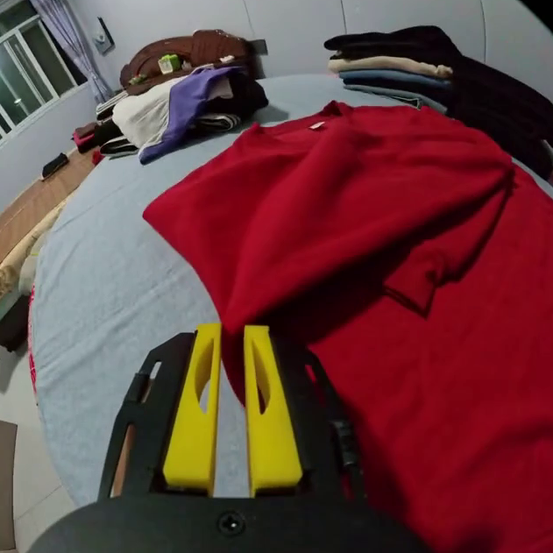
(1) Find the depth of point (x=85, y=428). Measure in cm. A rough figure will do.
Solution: 16 cm
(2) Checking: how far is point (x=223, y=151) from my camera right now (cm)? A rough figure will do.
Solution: 41 cm
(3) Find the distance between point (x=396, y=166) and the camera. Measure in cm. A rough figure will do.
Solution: 31 cm
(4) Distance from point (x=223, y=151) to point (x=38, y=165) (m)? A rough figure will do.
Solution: 3.17 m
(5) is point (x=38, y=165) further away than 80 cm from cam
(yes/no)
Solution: Yes
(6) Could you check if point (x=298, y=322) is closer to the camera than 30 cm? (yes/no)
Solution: Yes
